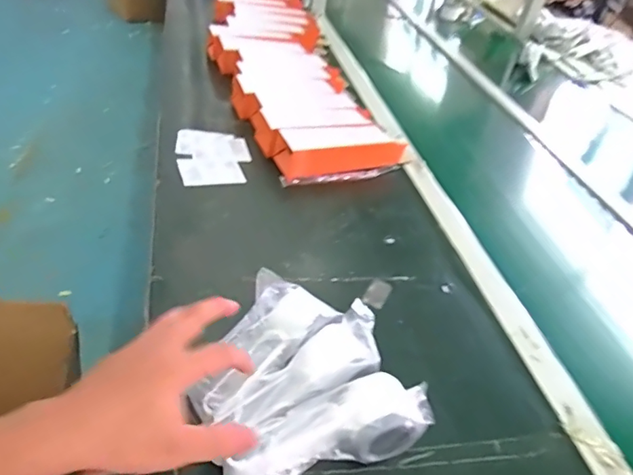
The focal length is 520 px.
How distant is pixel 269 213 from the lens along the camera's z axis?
70.8 centimetres

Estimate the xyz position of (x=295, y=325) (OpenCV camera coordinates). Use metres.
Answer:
(-0.020, 0.083, 0.486)

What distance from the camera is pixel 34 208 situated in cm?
183.4

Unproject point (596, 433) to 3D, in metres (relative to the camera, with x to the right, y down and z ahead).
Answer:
(0.277, 0.195, 0.511)

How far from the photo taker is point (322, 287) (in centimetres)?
62.2

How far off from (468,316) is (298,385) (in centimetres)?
27.0

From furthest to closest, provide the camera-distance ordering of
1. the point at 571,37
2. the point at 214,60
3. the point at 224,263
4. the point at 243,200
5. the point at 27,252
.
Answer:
the point at 27,252 > the point at 571,37 > the point at 214,60 > the point at 243,200 > the point at 224,263

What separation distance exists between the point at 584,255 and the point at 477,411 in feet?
7.268

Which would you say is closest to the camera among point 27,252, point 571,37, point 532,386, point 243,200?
point 532,386

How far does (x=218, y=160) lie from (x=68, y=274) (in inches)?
48.38

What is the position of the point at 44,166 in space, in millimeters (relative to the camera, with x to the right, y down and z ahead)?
(-1057, -276, 2001)

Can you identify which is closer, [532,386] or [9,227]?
[532,386]

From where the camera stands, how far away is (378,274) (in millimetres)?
658

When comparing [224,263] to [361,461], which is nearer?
[361,461]

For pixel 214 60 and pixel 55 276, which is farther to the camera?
pixel 55 276

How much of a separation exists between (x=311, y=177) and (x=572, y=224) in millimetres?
2131

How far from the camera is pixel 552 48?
1545mm

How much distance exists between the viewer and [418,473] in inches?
17.71

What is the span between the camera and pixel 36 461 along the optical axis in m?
0.311

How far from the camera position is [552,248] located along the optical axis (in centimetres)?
255.5

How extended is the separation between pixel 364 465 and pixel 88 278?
1.585 m

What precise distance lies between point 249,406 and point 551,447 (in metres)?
0.294

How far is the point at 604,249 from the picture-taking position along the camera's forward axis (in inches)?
94.42
